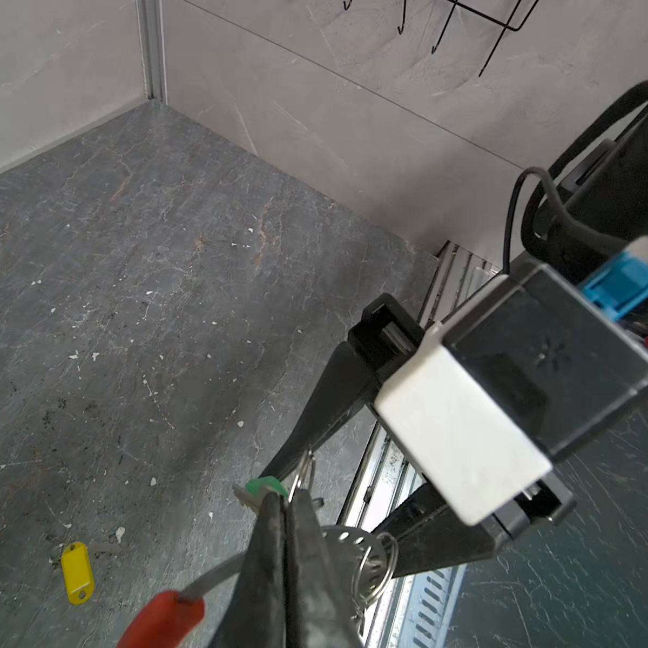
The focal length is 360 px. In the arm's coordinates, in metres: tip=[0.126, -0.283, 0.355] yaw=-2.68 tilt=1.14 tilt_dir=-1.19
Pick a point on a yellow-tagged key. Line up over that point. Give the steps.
Yellow-tagged key: at (77, 570)
Spot straight below the gripper: (222, 586)
Error right in the picture ≈ -0.137 m
Error up in the picture ≈ 0.011 m
Picture right, in the arm's axes = (cos(yaw), sin(yaw)) = (cos(-2.68), sin(-2.68)) = (-0.895, -0.445)
Picture up, in the arm's axes = (-sin(yaw), cos(yaw)) = (0.445, -0.895)
Move = error right × picture right + error up × picture up = -0.137 × (-0.895, -0.445) + 0.011 × (0.445, -0.895) = (0.128, 0.051) m
Goal = tip + move = (0.126, -0.283) + (0.128, 0.051) = (0.254, -0.232) m
Distance to move = √(0.128² + 0.051²) = 0.138 m
Lined up already (within 0.02 m)? 0.138 ≥ 0.02, so no
